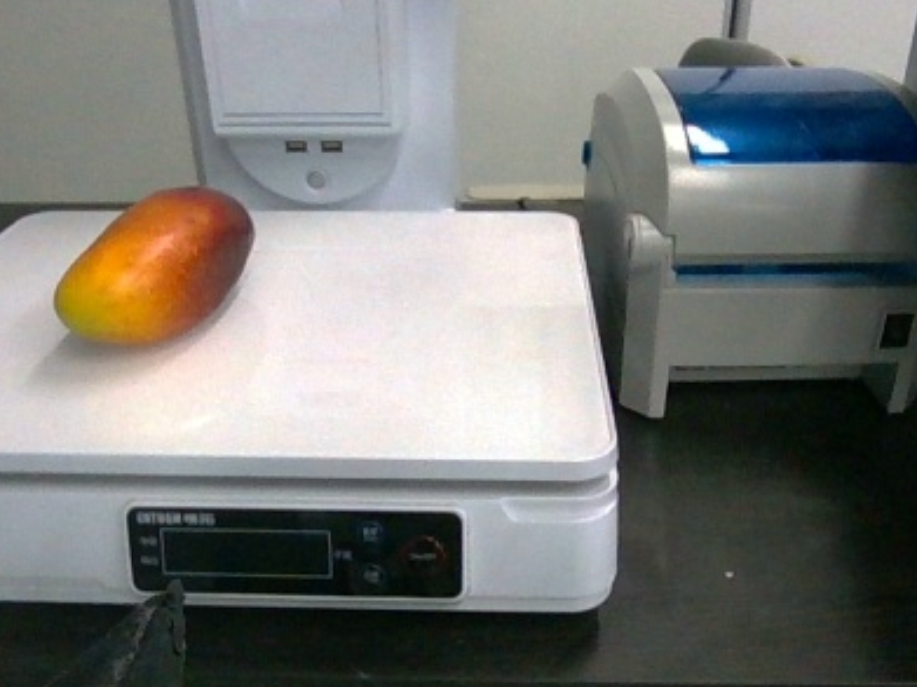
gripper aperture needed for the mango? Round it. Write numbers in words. Six centimetres
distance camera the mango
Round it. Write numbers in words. Forty-two centimetres
